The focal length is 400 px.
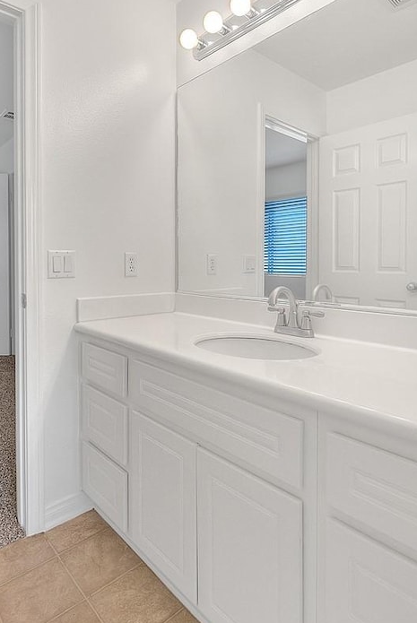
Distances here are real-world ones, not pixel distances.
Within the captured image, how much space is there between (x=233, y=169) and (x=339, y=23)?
682mm

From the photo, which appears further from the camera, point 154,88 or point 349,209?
point 154,88

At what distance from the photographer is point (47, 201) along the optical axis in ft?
5.07

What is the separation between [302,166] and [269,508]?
1.16m

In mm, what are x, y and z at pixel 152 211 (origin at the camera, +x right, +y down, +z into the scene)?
(-272, -491, 1924)

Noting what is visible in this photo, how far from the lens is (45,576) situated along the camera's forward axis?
1.45 m

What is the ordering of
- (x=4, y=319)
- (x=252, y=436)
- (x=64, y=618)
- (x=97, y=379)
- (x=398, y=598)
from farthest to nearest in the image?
(x=4, y=319) > (x=97, y=379) > (x=64, y=618) > (x=252, y=436) > (x=398, y=598)

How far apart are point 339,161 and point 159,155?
36.1 inches

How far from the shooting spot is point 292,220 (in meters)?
1.56

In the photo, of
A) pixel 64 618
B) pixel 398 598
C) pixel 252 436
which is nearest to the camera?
pixel 398 598

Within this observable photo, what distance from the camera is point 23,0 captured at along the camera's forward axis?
140 centimetres

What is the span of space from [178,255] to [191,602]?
1379mm

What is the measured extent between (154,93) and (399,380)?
167 centimetres

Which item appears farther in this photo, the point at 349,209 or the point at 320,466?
the point at 349,209

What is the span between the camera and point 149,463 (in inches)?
52.6

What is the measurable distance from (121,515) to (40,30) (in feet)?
6.02

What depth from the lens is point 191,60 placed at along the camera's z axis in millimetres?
1872

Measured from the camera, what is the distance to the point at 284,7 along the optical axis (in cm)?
141

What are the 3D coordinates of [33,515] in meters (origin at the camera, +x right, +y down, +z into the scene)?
(-0.69, 0.79, 1.64)

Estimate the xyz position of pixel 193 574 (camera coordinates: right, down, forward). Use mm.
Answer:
(-45, 729, 1204)

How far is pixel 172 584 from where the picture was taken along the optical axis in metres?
1.33

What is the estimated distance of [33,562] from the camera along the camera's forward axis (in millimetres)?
1511

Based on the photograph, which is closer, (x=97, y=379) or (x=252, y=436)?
(x=252, y=436)
